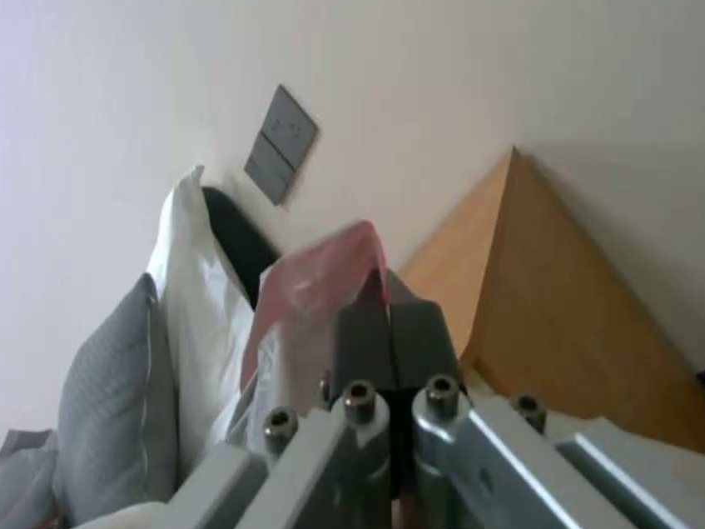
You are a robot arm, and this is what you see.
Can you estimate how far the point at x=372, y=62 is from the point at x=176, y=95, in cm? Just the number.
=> 42.7
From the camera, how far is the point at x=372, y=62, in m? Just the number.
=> 0.612
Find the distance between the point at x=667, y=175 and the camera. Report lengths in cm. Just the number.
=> 51.3
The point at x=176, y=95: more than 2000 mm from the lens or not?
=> no
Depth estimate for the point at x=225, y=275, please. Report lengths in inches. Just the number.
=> 31.2
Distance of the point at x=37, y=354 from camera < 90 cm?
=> no
